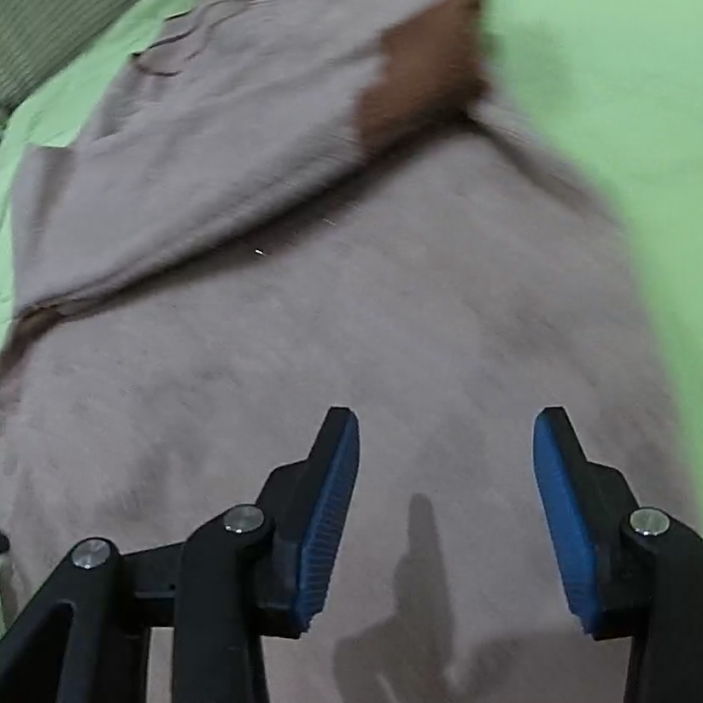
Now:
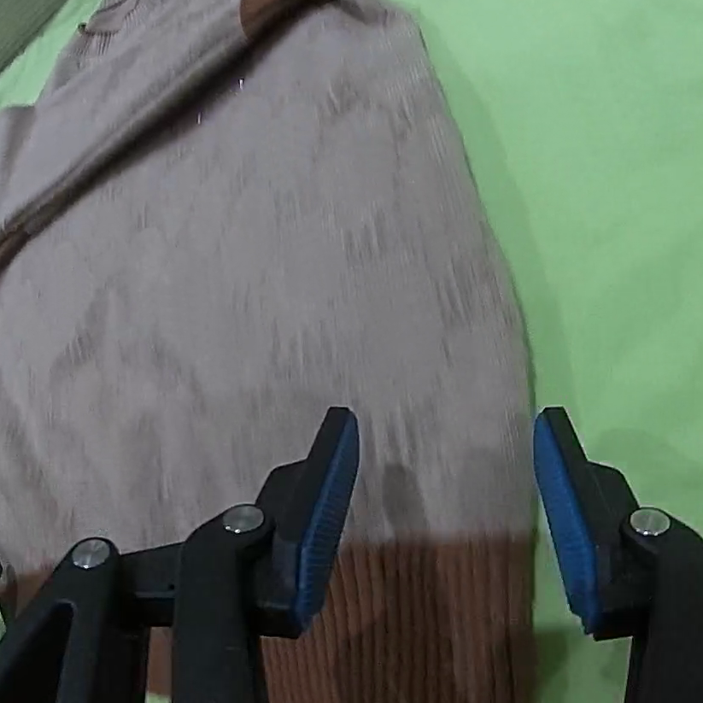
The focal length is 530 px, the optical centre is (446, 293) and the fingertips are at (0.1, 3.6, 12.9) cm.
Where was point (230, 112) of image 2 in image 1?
[335, 255]
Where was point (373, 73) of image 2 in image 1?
[540, 262]
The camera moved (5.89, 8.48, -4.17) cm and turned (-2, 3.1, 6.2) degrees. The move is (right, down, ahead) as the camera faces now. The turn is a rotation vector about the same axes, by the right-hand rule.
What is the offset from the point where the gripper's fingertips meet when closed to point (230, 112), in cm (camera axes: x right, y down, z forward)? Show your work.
In image 1: (335, 255)
Lens distortion: too large to triangulate
Depth by eye ≈ 27.3 cm
Right of the camera ≈ -12.4 cm
Down from the camera ≈ -10.4 cm
Offset = (right, down, depth) - fingertips = (-12.4, -10.4, 27.3) - (0.1, 3.6, 12.9) = (-12.5, -14.0, 14.4) cm
Between the fingers? no
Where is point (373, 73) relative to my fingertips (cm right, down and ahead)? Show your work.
In image 1: (540, 262)
Lens distortion: too large to triangulate
Depth by eye ≈ 22.1 cm
Right of the camera ≈ -3.3 cm
Down from the camera ≈ -9.8 cm
Offset = (right, down, depth) - fingertips = (-3.3, -9.8, 22.1) - (0.1, 3.6, 12.9) = (-3.4, -13.4, 9.2) cm
Between the fingers? no
